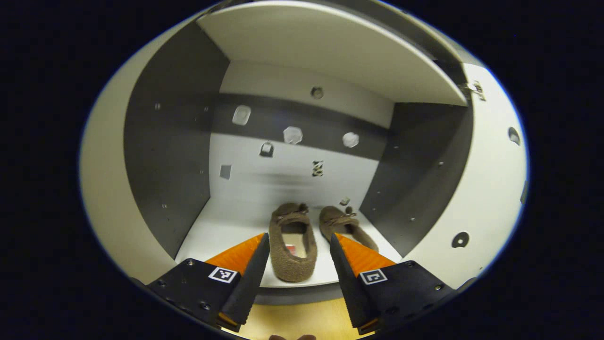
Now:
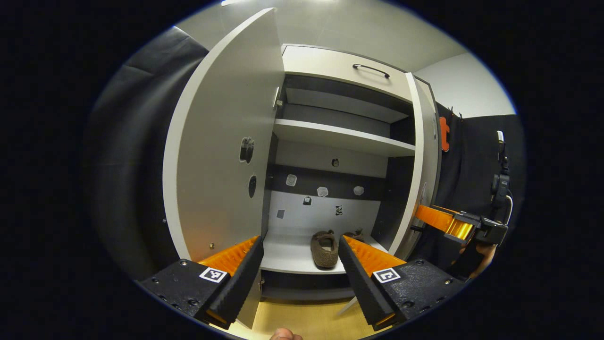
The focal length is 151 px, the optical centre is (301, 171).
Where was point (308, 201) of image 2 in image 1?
[269, 150]
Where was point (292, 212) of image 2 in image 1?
[242, 168]
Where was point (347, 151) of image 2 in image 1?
[337, 79]
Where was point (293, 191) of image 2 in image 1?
[245, 134]
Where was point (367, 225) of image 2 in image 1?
[357, 193]
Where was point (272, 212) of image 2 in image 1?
[213, 168]
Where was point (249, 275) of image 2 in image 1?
on the gripper
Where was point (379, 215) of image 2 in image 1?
[375, 181]
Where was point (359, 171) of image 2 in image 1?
[354, 111]
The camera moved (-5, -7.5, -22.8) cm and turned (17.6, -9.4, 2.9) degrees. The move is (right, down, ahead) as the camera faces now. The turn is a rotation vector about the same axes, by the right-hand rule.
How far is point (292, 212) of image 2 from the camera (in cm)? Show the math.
Match in image 1: (242, 168)
Lens distortion: too large to triangulate
Depth by eye ~ 60.1 cm
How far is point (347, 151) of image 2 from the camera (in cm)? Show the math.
Match in image 1: (337, 79)
Lens distortion: too large to triangulate
Depth by eye ~ 57.7 cm
